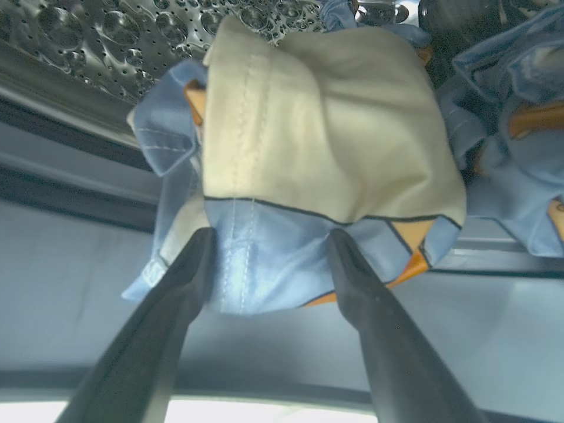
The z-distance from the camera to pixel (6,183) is 93 mm.
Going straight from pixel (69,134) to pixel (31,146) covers 13 mm.
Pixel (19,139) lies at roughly 95 mm from the camera.
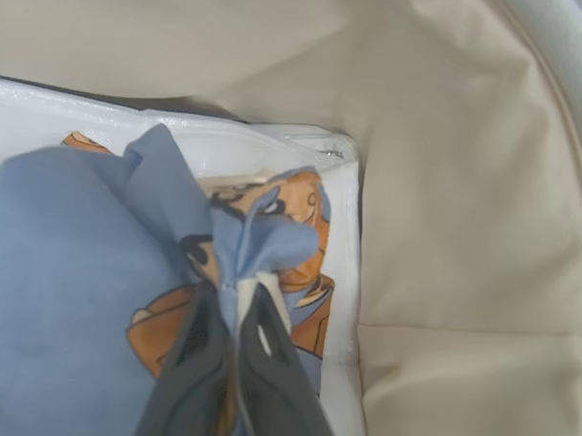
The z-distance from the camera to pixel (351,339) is 209 mm.
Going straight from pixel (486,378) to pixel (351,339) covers 71 mm.
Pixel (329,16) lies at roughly 170 mm from the camera.
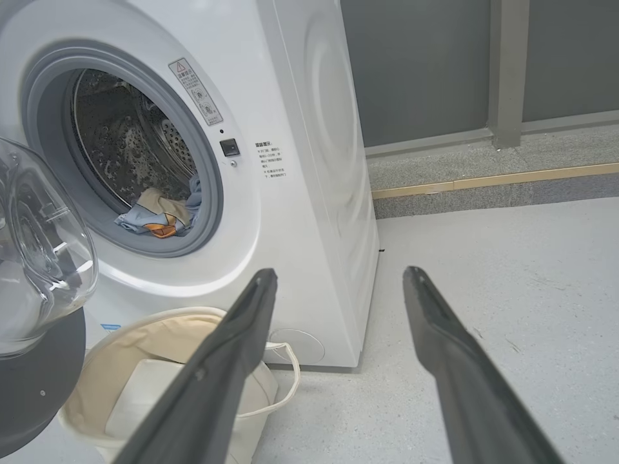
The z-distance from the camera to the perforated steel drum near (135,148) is 662 mm.
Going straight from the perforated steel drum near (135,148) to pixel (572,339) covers 939 mm.
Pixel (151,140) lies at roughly 665 mm from the camera.
